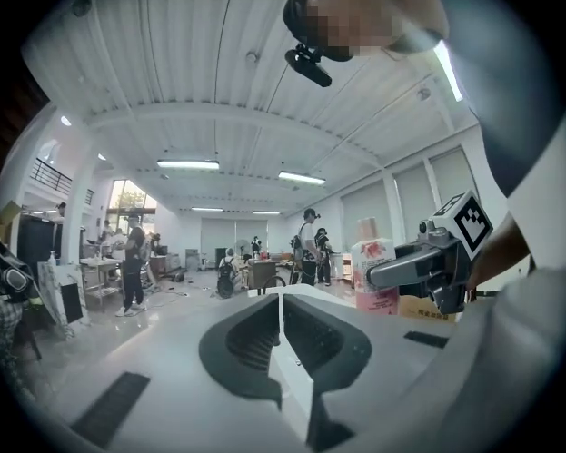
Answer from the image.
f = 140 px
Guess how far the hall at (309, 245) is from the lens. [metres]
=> Close to 2.01 metres.
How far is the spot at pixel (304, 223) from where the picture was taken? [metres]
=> It's roughly 2.14 metres from the lens.
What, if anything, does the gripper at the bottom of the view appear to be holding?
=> Nothing visible
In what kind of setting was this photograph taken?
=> A large indoor workshop-like hall
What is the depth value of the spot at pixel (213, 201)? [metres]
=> It's 4.81 metres away.
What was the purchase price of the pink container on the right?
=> The price of the pink container cannot be determined from the photograph.
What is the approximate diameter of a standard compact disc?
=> About 12 centimetres
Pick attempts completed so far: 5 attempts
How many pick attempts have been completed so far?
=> 5 attempts
